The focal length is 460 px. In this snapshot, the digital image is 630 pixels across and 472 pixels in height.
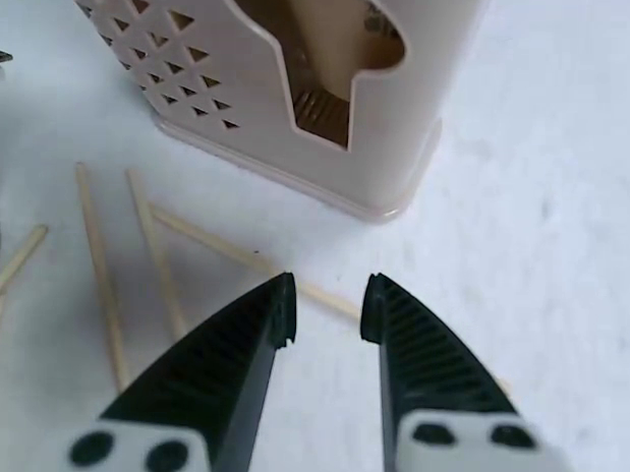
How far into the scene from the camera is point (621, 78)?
0.231 meters

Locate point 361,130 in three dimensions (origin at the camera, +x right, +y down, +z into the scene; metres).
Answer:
(0.016, -0.035, 0.151)

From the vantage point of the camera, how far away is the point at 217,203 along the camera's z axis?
228mm

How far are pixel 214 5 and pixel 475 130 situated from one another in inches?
5.87

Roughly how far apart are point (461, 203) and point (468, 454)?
161 mm

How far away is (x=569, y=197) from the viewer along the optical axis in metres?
0.215

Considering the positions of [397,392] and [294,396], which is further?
[294,396]

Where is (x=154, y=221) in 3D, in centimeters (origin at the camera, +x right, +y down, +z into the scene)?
(-7.9, -0.7, 22.7)

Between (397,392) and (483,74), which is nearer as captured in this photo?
(397,392)

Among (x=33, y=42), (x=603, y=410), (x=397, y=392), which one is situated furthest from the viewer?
(x=33, y=42)

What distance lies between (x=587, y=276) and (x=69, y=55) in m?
0.294

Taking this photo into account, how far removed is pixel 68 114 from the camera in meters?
0.251

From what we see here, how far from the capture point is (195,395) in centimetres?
8.7

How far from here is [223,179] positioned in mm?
231

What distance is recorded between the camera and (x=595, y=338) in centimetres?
19.5

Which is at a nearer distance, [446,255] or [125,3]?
[125,3]

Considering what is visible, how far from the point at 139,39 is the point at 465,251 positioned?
160 mm

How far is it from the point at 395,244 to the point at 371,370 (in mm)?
58

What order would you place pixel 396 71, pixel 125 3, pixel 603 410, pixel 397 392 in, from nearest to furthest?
pixel 397 392 → pixel 396 71 → pixel 125 3 → pixel 603 410

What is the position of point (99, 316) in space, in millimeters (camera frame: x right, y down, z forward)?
(-99, 37, 215)

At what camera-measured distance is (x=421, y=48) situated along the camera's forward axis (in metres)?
0.109

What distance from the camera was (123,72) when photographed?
258 millimetres

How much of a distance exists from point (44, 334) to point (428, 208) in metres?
0.188
